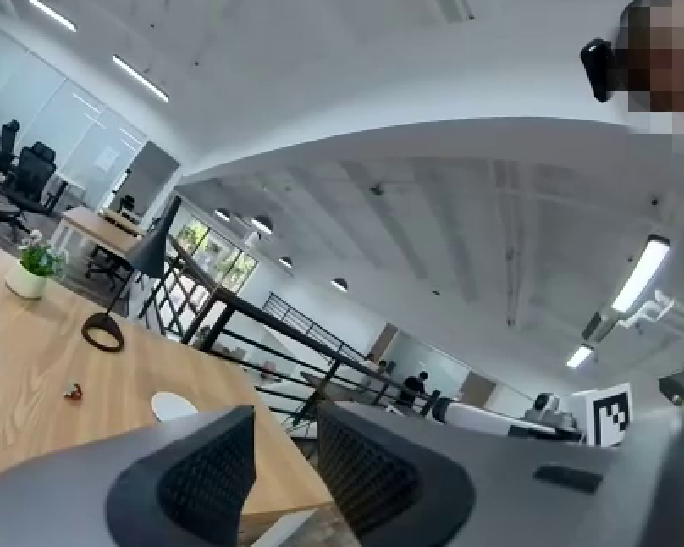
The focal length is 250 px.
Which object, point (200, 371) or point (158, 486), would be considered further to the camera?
point (200, 371)

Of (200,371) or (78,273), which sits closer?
(200,371)

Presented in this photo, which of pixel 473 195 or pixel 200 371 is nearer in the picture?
pixel 200 371

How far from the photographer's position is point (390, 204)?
4.007 m

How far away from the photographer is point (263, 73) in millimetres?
2915

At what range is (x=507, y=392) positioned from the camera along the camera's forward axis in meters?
5.190

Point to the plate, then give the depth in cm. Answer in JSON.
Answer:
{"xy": [176, 407], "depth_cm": 55.8}

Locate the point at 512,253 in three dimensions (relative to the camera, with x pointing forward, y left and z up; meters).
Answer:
(3.368, -2.355, 0.274)

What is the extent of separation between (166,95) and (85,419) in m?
4.919

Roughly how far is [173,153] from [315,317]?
17.711 ft

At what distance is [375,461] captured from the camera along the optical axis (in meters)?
0.071

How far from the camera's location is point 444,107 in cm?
104.2

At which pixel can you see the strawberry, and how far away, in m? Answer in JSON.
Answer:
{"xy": [71, 392], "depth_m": 0.316}

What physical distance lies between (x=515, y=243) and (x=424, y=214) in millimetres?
1308

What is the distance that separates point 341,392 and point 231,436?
8.853 feet

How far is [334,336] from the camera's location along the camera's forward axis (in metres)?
6.893

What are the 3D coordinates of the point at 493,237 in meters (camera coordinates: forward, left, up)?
(3.351, -2.056, 0.469)

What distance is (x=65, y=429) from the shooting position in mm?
242

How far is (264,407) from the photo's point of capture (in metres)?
0.969
